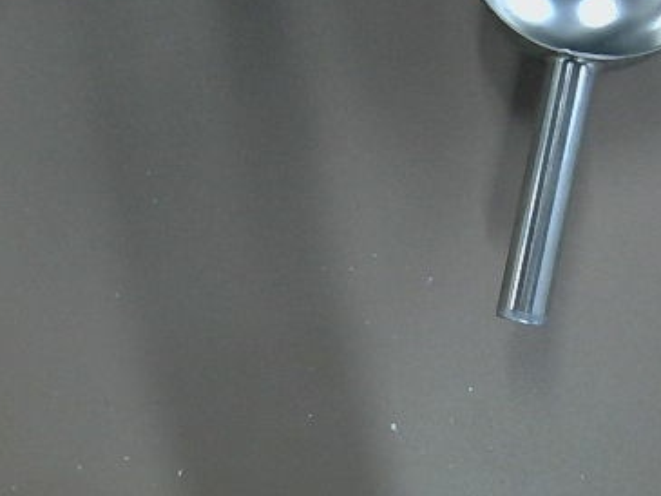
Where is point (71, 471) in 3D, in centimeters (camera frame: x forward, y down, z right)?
(38.7, 10.2, -11.7)

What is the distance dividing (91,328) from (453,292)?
0.161 metres

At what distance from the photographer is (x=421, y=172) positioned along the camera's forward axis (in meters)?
0.353

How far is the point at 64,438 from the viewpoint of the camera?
15.20 inches

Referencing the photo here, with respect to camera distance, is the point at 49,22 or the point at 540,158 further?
the point at 49,22

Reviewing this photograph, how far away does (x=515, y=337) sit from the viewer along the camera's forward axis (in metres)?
0.352

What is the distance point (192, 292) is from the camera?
0.372 metres

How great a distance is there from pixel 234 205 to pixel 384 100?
7.8cm

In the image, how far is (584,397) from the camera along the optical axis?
1.146ft

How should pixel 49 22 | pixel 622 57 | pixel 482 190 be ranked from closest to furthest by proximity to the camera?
pixel 622 57
pixel 482 190
pixel 49 22

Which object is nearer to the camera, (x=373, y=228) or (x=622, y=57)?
(x=622, y=57)

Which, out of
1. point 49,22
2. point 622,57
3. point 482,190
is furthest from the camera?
point 49,22

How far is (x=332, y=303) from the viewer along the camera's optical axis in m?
0.363

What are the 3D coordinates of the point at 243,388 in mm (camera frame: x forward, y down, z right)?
(372, 62, -38)

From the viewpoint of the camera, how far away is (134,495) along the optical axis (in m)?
0.383

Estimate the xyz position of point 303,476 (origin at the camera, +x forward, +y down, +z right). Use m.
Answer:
(0.370, 0.102, -0.012)

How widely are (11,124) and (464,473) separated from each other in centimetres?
24.8

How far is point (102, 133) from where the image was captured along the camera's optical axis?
1.225ft

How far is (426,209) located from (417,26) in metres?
0.075

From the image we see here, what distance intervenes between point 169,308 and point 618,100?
0.692 feet

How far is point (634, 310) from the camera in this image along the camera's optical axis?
344 millimetres

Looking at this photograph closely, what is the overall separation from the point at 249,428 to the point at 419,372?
0.080m

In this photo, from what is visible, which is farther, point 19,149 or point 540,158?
point 19,149
